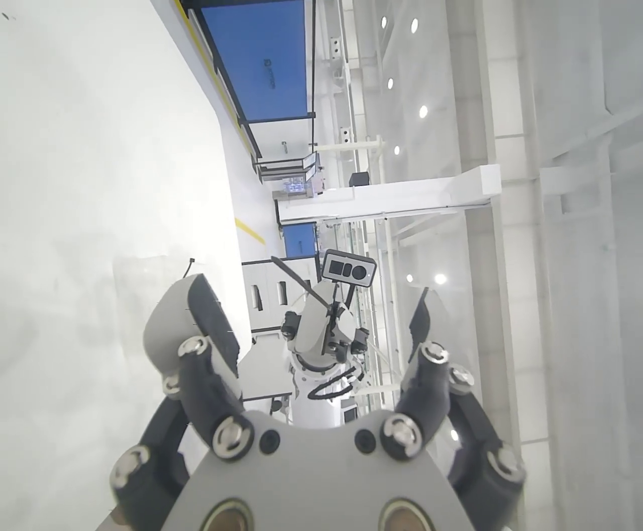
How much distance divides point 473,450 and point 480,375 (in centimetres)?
385.8

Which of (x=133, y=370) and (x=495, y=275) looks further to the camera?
(x=495, y=275)

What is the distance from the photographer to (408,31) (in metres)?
3.526

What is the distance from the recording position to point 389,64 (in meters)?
3.988

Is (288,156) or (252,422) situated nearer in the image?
(252,422)

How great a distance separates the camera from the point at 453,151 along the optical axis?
3.110 meters

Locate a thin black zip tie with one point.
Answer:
(296, 278)

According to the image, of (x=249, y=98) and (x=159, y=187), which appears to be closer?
(x=159, y=187)

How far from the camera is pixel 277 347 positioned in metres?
1.300

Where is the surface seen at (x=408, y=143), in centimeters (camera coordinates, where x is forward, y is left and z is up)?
(390.9, -156.7, 236.3)

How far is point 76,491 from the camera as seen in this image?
14.6 centimetres

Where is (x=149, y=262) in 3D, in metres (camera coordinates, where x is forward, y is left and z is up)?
(0.263, 0.194, 0.021)

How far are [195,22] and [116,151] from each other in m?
2.743

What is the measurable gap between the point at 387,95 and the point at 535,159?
2980mm

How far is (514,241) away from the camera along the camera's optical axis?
8.200 feet

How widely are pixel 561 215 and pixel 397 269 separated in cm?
277.9

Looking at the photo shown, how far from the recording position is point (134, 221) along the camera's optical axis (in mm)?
247

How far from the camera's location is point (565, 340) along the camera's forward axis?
7.557 feet
